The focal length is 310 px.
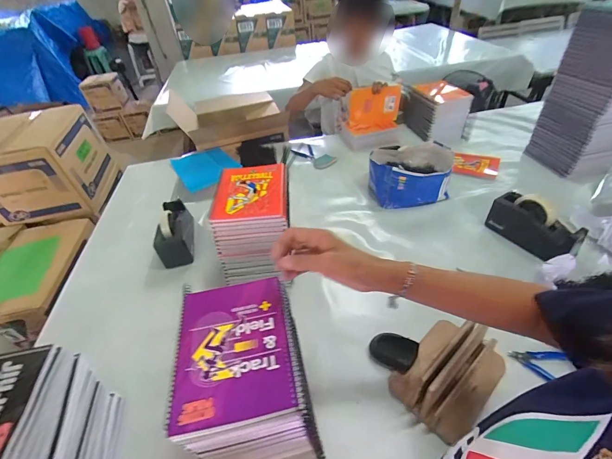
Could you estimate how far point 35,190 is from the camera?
1081 millimetres

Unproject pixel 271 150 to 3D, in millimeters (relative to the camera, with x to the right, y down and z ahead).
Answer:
(-134, -310, 1215)

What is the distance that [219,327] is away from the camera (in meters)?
0.437

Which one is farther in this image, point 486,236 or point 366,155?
point 366,155

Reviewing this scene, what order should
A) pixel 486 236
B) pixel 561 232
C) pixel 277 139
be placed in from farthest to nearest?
pixel 277 139 → pixel 486 236 → pixel 561 232

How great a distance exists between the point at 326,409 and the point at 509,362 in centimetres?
35.0

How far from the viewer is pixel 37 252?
1.038 meters

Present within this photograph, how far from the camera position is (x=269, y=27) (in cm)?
237.5

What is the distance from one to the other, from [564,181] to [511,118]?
0.411 m

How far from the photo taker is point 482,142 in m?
1.120

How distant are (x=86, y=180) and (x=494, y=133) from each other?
5.082ft

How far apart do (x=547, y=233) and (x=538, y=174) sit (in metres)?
0.300

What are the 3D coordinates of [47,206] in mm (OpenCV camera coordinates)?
(-949, -86, 1132)

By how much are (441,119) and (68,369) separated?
1.219 metres

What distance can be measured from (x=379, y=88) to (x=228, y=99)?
2.398ft

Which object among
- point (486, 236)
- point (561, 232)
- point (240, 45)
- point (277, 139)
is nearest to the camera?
point (561, 232)

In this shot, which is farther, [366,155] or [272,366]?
[366,155]

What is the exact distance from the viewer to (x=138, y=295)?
759 mm

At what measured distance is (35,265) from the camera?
1.023 m

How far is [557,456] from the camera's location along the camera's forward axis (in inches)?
8.31

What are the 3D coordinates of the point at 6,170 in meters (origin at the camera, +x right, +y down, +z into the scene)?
(-0.991, -0.195, 1.018)

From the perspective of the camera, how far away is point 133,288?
0.772 metres

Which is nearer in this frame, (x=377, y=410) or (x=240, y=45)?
(x=377, y=410)
